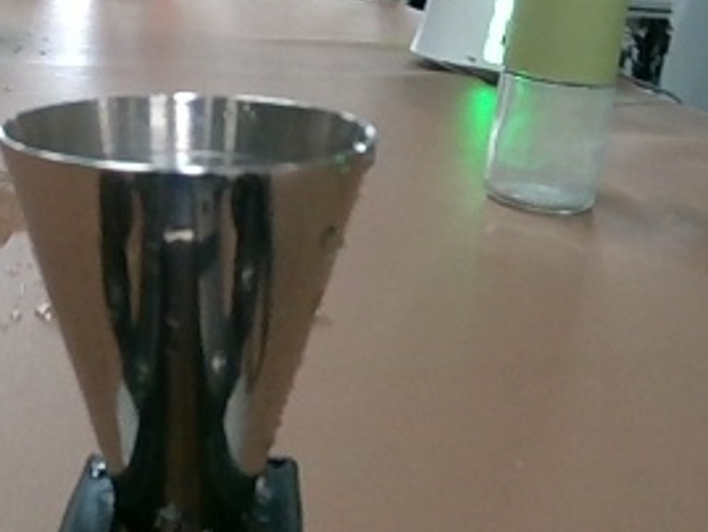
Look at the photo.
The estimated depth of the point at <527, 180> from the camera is 66.1 centimetres.
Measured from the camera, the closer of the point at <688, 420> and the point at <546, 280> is the point at <688, 420>.
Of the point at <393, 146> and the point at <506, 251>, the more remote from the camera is the point at <393, 146>.
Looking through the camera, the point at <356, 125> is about 12.7 centimetres away.
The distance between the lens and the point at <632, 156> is 83.4 centimetres.
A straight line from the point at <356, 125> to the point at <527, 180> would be 54.6 centimetres long.
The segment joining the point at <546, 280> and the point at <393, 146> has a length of 26.4 centimetres.
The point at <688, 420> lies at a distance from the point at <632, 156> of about 45.6 centimetres.
